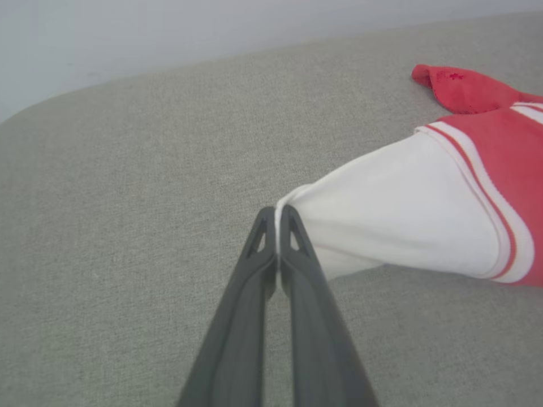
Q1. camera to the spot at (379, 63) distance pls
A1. 308 millimeters

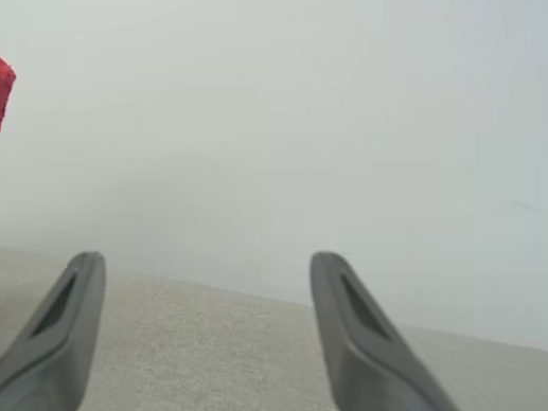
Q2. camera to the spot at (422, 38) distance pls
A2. 554 millimeters

